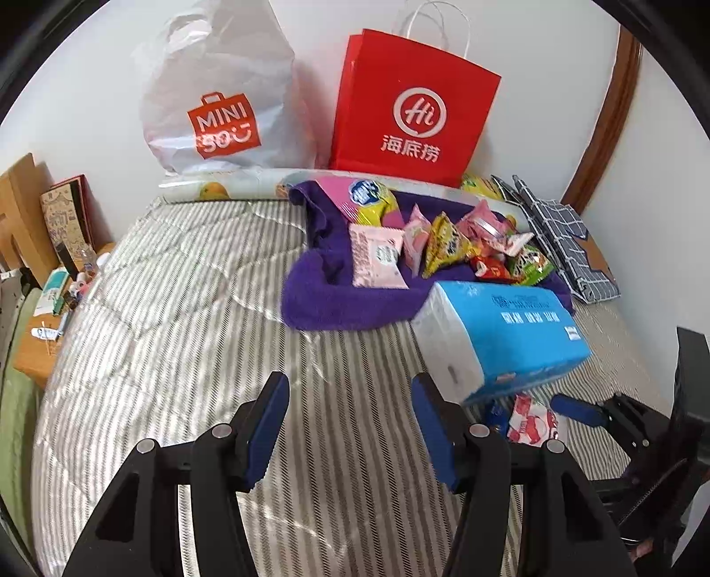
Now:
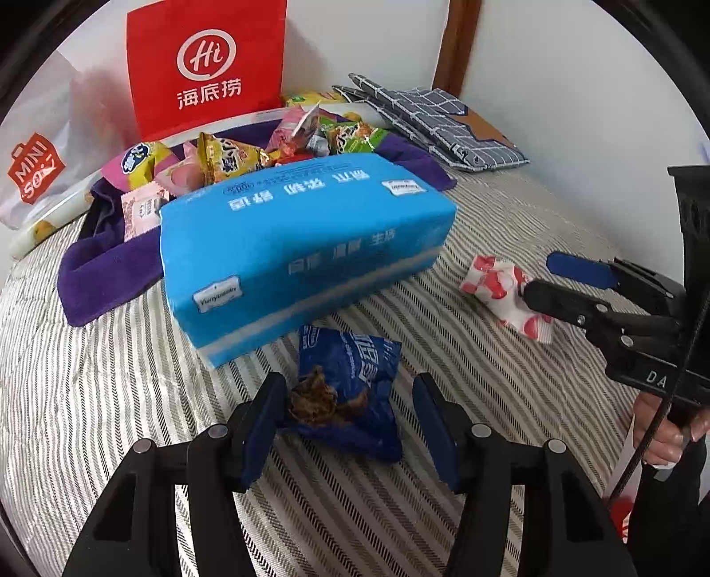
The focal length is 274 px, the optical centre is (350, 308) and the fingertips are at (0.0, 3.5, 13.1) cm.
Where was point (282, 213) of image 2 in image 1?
[530, 337]
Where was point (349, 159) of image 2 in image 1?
[547, 297]
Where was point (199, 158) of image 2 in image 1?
[430, 229]
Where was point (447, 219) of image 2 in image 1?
[585, 359]
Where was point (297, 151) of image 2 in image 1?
[489, 253]
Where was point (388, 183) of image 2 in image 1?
[567, 328]
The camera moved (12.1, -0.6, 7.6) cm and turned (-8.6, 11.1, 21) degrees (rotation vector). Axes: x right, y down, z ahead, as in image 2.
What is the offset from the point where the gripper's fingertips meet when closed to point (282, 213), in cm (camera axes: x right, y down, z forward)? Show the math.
In image 1: (530, 337)
Lens distortion: too large to triangulate
Depth by eye ≈ 11.3 cm
Right of the camera ≈ -3.0 cm
Down from the camera ≈ -4.2 cm
From the fingertips = (right, down, depth) − fingertips = (-3.0, -4.2, 11.3) − (0.0, 3.5, 13.1) = (-3.0, -7.7, -1.8) cm
Between the fingers? no
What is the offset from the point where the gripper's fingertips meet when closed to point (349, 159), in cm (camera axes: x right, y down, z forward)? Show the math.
In image 1: (547, 297)
Lens distortion: too large to triangulate
Depth by eye ≈ 15.6 cm
Right of the camera ≈ 0.0 cm
Down from the camera ≈ -9.5 cm
From the fingertips = (right, down, depth) − fingertips = (0.0, -9.5, 15.6) − (0.0, 3.5, 13.1) = (0.0, -13.0, 2.5) cm
Between the fingers? no
